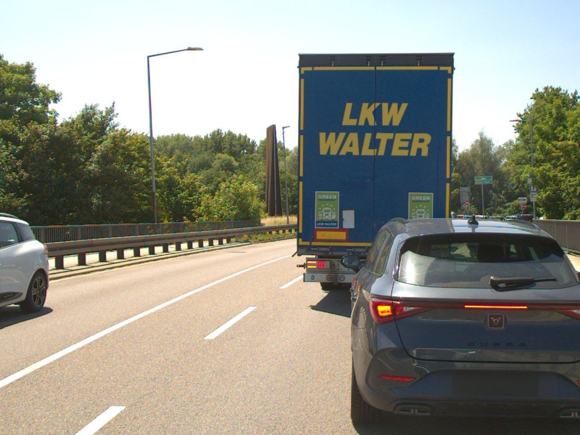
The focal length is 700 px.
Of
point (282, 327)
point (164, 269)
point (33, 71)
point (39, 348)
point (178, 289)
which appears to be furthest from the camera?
point (33, 71)

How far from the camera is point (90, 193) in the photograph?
35.5 m

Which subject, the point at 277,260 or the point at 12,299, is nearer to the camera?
the point at 12,299

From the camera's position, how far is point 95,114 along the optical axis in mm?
35583

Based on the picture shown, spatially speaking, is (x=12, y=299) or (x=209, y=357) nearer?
(x=209, y=357)

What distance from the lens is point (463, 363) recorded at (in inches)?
159

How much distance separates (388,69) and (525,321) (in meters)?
7.83

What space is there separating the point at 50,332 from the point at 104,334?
0.71 metres

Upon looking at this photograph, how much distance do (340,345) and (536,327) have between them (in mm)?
4150

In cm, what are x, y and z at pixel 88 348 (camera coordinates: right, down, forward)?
(-225, 140, 804)

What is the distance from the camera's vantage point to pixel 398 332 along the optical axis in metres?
4.13

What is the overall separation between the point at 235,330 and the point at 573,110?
53664 mm

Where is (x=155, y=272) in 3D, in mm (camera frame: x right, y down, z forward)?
(-3495, 1360, 18479)

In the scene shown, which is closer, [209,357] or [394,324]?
[394,324]

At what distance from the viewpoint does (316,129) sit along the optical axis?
11652 mm

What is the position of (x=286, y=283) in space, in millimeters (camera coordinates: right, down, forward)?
(-68, 1370, 15217)

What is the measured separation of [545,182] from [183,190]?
81.7 feet

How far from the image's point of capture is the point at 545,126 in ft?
185

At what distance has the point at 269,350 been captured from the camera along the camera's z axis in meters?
7.77

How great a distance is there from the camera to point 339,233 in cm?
1157

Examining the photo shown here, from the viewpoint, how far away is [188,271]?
18.6m

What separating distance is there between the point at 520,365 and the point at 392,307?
83 centimetres

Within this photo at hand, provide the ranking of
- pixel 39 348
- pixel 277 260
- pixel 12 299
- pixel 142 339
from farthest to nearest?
1. pixel 277 260
2. pixel 12 299
3. pixel 142 339
4. pixel 39 348
